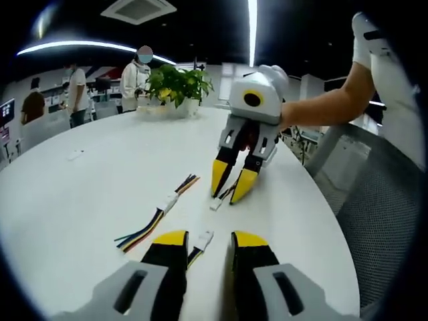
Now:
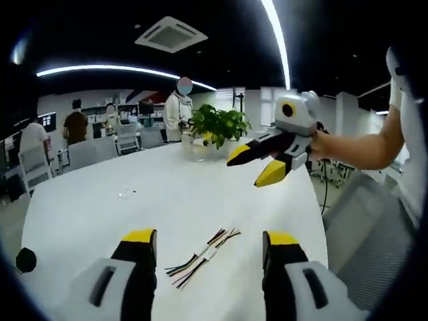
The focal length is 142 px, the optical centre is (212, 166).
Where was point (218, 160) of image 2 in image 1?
[177, 119]
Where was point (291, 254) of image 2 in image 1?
on the gripper
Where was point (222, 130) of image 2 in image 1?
[182, 88]
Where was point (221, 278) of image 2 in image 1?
[205, 244]
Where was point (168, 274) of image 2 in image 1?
[120, 247]
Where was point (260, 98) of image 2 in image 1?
[221, 73]
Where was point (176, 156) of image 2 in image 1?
[131, 120]
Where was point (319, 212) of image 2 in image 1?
[298, 165]
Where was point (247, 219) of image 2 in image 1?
hidden
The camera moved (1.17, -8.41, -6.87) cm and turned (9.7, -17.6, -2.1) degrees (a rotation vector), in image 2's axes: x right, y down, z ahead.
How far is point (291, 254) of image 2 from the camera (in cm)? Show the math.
Match in image 1: it moves with the camera, so can't triangulate
Depth ≈ 6.8 cm
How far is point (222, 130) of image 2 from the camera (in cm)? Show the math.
Match in image 1: (182, 88)
Lens distortion: too large to triangulate
Depth ≈ 77.4 cm
